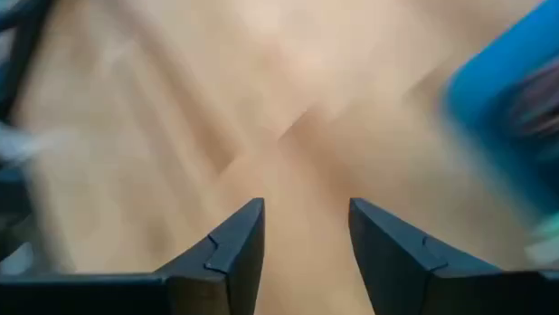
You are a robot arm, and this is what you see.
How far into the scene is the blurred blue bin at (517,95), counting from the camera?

It's roughly 141 mm from the lens.

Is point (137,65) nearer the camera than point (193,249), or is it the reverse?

Going with point (193,249).

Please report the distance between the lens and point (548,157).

Close to 141 mm.

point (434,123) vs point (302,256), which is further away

Point (302,256) is the farther one.

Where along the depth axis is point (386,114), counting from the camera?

Somewhere near 197 mm.

